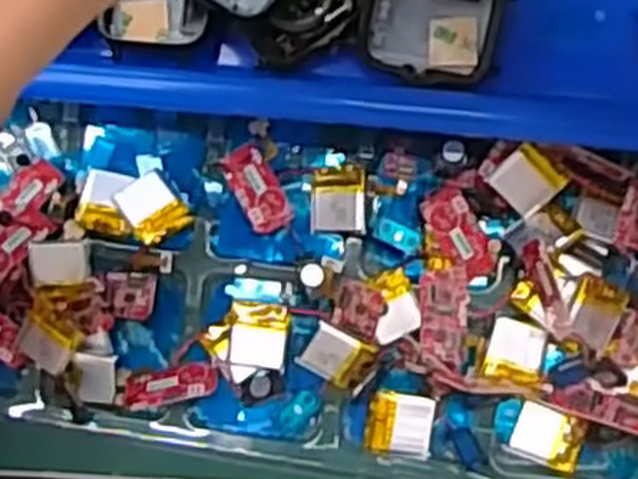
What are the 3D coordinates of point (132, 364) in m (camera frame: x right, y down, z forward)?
(-0.062, 0.041, 0.332)

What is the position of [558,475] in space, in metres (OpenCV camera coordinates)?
(0.074, 0.073, 0.314)

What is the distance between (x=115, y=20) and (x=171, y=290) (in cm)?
8.8

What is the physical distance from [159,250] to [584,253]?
0.133 m

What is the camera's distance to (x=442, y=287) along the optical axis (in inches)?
12.39

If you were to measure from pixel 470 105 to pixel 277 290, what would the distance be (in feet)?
0.280

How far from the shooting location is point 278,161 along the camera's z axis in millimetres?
329

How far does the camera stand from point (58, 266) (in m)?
0.319

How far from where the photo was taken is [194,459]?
12.84 inches

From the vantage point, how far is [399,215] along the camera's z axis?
0.328 m

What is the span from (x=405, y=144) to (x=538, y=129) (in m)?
0.042

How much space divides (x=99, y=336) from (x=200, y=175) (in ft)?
0.202

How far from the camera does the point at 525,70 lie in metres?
0.321

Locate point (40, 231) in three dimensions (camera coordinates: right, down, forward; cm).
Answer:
(-8.9, -0.3, 31.9)

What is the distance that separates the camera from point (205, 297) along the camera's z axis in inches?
12.78

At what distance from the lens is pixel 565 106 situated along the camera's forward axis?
0.323m

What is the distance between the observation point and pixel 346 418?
1.054 ft

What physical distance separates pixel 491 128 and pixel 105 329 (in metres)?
0.139
